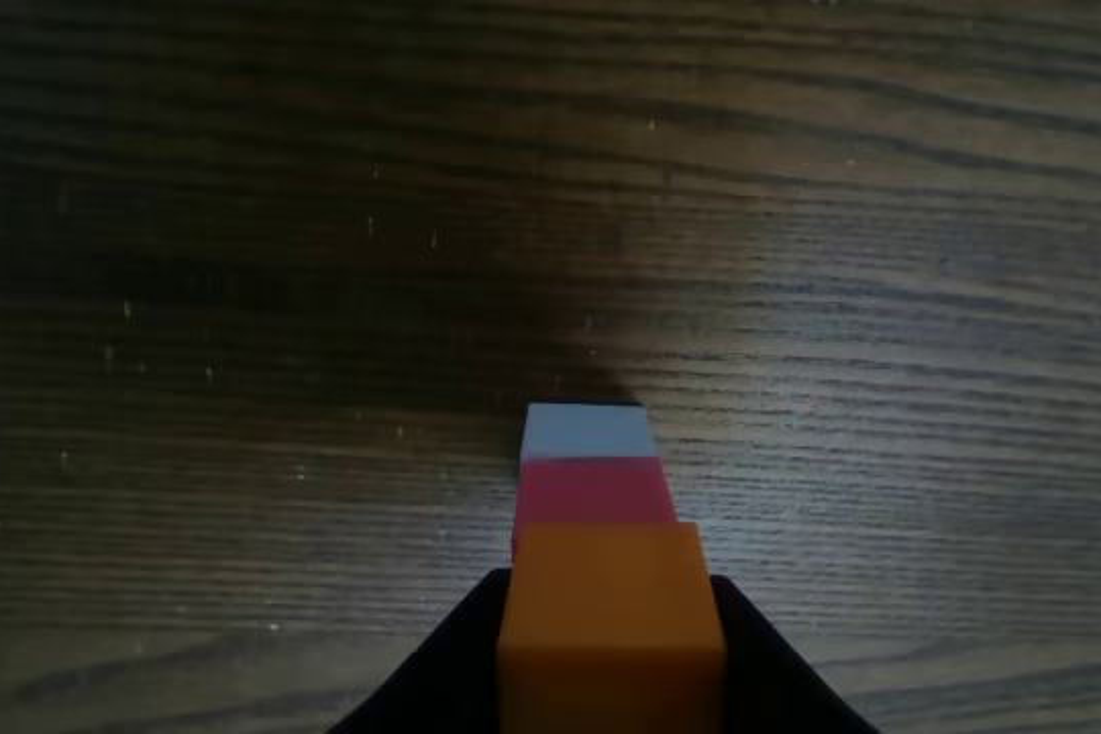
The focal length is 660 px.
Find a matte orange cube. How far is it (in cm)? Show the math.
Location: (610, 651)
Edges: (502, 627), (720, 627)
Apparent size = 720 - 502 = 218 px
Physical size: about 2.5 cm
Depth = focal length * physical size / apparent size = 660 * 2.5 / 218 = 7.6 cm
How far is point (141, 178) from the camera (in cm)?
13.0
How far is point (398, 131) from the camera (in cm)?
13.0
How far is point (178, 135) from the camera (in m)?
0.128
